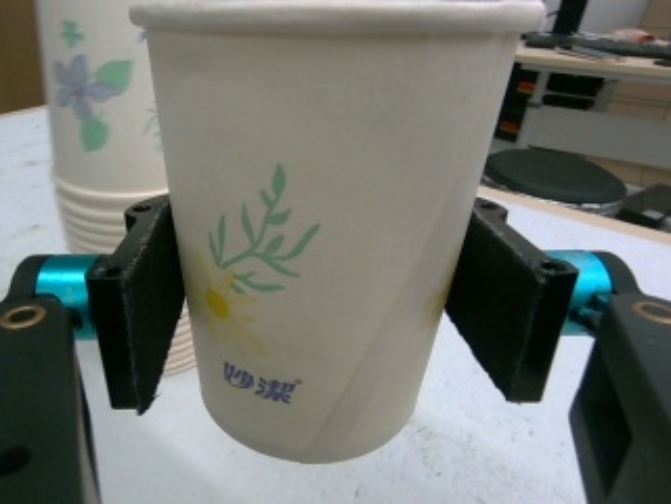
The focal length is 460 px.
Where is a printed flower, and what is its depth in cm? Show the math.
Location: (223, 305)
Opposite edges: (195, 255), (257, 355)
Span in the image = sqrt((257 - 195)^2 + (355 - 255)^2) = 118 px
True span: about 2.1 cm
Depth = focal length * true span / span in the image = 460 * 2.1 / 118 = 8.2 cm
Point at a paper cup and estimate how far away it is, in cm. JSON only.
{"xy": [328, 99], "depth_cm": 6.1}
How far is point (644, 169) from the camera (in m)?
1.730
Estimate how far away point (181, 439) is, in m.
0.202
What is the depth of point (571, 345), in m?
0.260
